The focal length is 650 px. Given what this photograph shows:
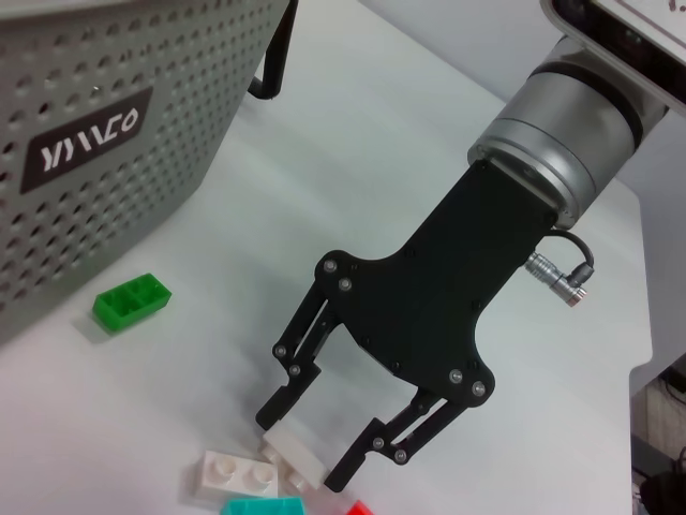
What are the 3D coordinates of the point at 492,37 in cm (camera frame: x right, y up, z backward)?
(20.0, 28.7, -84.0)

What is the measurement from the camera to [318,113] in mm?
560

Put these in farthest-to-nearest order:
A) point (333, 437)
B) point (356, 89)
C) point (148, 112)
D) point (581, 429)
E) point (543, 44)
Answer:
point (543, 44), point (356, 89), point (581, 429), point (333, 437), point (148, 112)

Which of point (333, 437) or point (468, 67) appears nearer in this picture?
point (333, 437)

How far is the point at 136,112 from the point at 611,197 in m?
0.689

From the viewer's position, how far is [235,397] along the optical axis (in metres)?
0.297

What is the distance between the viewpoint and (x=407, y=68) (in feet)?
2.523

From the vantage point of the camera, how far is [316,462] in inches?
10.82

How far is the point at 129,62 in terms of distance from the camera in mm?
202

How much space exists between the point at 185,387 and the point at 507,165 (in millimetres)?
165

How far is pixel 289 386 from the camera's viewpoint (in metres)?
0.273

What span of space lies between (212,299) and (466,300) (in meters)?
0.144

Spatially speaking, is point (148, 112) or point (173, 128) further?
point (173, 128)

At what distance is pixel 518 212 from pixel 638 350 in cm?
34.3

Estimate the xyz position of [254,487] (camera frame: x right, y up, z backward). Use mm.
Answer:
(-32, -88, -257)

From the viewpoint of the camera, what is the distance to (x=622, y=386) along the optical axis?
18.63 inches

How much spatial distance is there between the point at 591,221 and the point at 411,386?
1.377 ft

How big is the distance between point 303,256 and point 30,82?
0.244 m

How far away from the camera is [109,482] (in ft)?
0.794

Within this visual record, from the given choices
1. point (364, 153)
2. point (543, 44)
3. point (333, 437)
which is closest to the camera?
point (333, 437)

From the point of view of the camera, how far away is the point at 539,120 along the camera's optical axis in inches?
9.71

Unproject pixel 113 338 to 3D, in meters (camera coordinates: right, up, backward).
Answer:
(-0.098, -0.034, -0.289)

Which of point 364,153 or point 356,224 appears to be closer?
point 356,224
